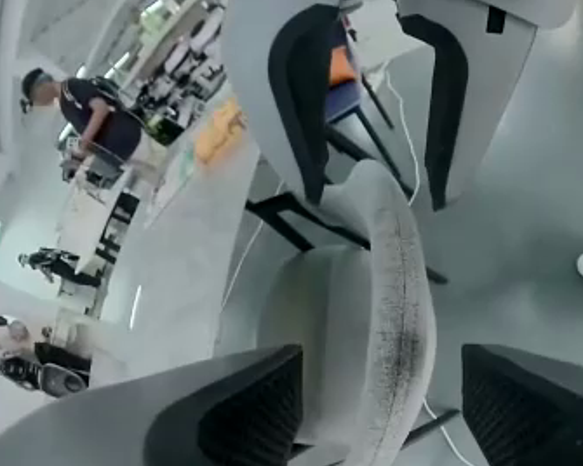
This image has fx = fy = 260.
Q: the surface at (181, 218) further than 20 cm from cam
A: yes
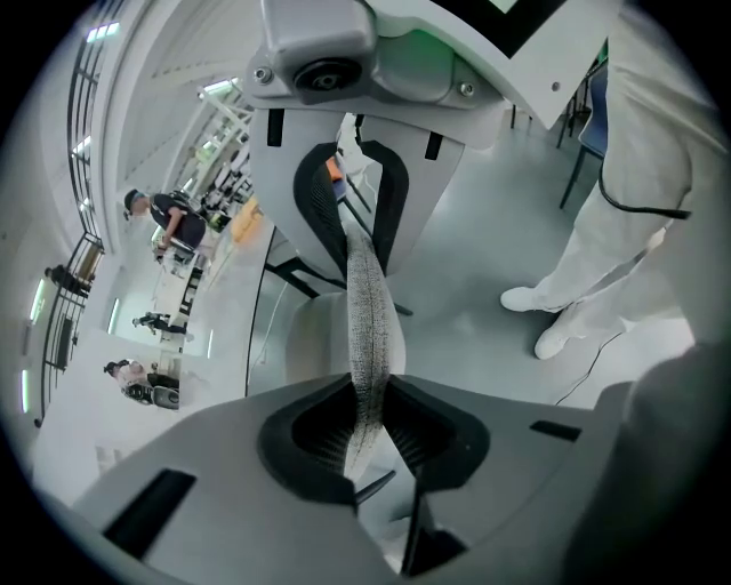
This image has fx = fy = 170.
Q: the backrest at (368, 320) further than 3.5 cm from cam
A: yes
